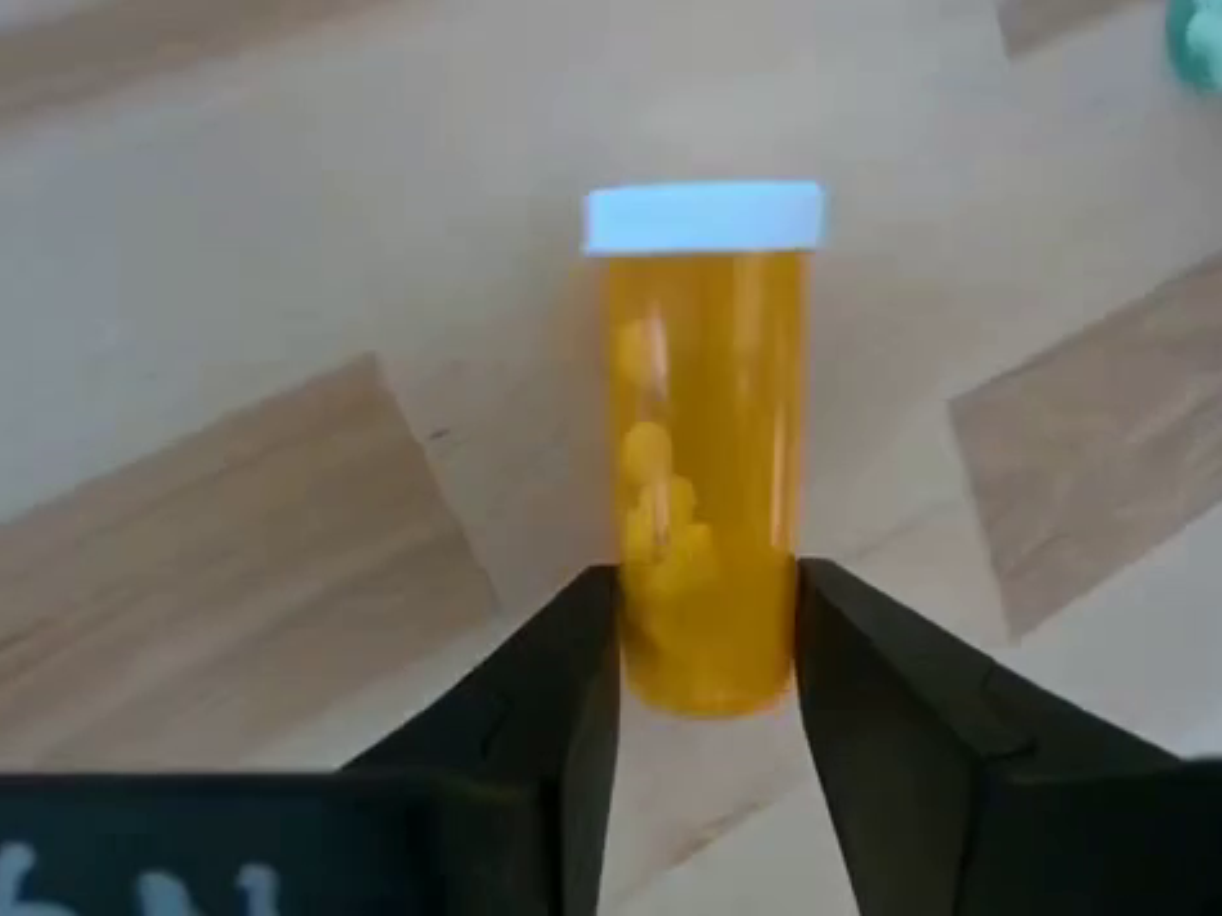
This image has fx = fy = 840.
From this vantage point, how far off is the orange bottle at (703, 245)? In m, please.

0.083 meters

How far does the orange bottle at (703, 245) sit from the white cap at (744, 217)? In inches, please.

0.2 inches

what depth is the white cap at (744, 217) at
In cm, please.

8.2 centimeters

